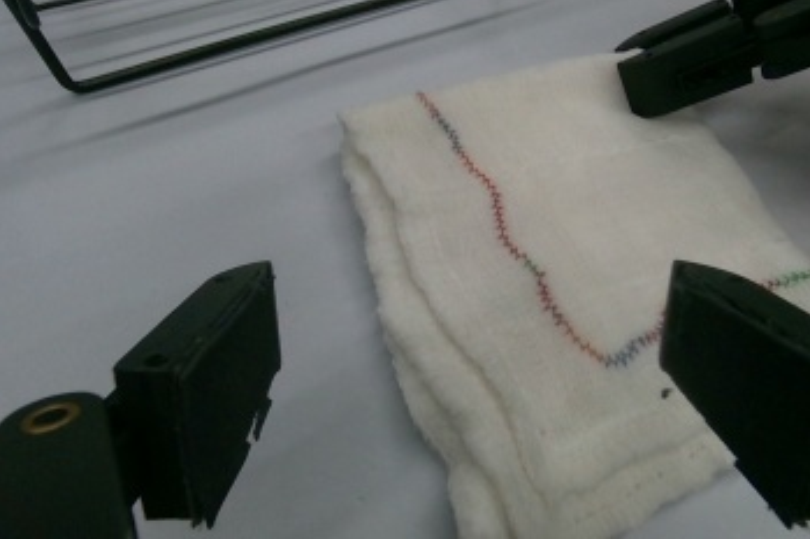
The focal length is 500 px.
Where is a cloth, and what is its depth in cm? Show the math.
Position in the image: (537, 196)
Endpoints: (526, 72), (693, 488)
Span in pixels = √((693 − 526)² + (488 − 72)²) = 448 px
Actual span ≈ 14.1 cm
Depth = focal length × actual span / span in pixels = 500 × 14.1 / 448 = 15.7 cm
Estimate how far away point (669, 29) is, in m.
0.185
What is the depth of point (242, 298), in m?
0.080
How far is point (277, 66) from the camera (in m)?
0.198
